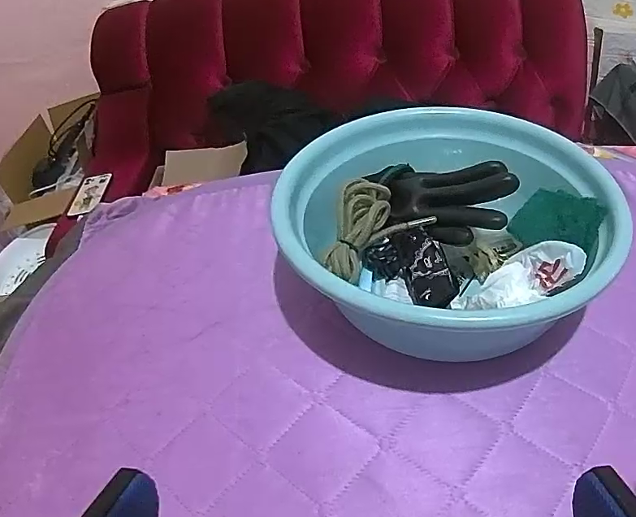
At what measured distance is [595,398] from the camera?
0.305m

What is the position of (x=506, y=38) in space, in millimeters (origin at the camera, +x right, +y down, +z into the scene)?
(441, -552, 1077)

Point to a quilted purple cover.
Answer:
[290,458]

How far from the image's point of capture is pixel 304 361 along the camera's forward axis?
36.7 centimetres

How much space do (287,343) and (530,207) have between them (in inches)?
8.92

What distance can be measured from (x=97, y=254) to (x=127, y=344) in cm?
13.7

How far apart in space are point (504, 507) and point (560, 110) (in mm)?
1167

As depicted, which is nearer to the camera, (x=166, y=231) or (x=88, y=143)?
(x=166, y=231)

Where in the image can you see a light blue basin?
(530, 329)

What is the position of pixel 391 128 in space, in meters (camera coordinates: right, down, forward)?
(0.066, -0.122, 0.453)

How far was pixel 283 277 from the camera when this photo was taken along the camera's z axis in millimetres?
436

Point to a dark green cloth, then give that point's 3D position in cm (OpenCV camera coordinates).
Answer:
(557, 221), at (18.9, -3.4, 36.6)

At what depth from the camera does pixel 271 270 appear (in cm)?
44.5

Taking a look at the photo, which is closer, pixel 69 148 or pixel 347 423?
pixel 347 423

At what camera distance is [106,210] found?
1.721ft

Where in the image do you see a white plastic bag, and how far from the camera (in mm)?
(521, 278), 321 mm

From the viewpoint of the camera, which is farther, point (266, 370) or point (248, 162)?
point (248, 162)

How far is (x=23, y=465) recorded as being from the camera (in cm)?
31.5

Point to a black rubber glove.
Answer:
[465,192]

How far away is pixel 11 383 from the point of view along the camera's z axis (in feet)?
1.223

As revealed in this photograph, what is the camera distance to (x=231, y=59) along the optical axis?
3.639 ft

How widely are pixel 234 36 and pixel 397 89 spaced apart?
1.335 ft
